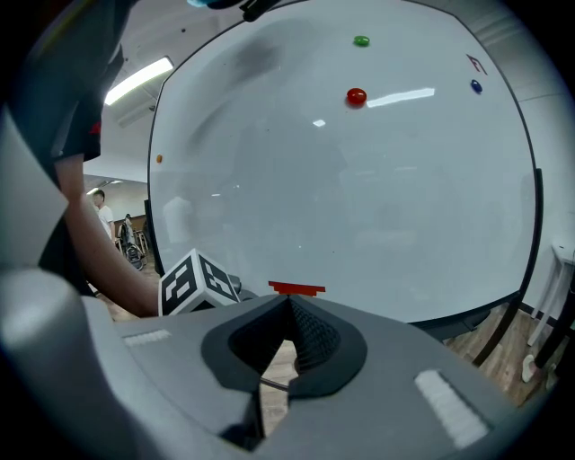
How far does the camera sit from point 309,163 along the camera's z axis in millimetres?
187

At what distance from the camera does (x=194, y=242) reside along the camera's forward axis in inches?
11.90

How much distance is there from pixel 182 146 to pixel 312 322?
447mm

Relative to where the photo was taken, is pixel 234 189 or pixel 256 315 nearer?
pixel 256 315

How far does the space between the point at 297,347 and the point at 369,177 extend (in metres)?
0.207

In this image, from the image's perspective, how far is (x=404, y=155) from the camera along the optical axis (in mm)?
143

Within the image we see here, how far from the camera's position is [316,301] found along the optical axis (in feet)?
0.295

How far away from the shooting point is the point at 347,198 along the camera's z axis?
7.07 inches

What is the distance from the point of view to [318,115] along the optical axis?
0.169 m

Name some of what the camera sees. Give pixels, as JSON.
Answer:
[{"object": "red magnet", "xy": [357, 94]}]

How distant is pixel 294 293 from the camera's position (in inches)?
9.14

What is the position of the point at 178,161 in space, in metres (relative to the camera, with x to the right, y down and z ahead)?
(-0.302, -0.178, 0.283)

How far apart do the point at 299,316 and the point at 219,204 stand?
249 mm

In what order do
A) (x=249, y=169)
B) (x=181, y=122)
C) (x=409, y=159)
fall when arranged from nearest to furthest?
(x=409, y=159) → (x=249, y=169) → (x=181, y=122)

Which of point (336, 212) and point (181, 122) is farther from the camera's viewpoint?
point (181, 122)

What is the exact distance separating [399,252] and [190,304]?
25.3 centimetres

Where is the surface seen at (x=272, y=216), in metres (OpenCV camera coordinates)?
(-0.029, -0.019, 0.220)

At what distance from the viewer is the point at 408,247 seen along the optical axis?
0.161 metres
